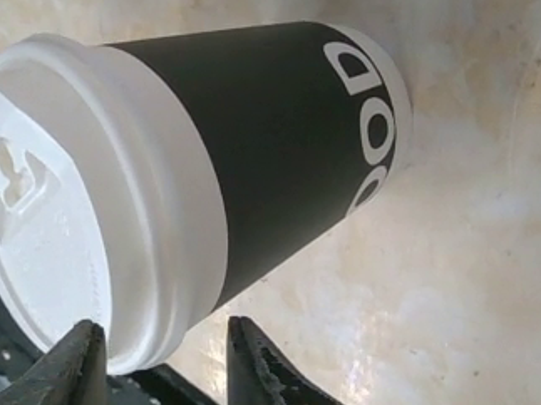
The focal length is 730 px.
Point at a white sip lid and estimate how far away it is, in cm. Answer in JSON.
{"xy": [77, 169], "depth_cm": 15.0}
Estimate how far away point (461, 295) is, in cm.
24.1
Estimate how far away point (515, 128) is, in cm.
20.6
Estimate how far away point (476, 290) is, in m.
0.236
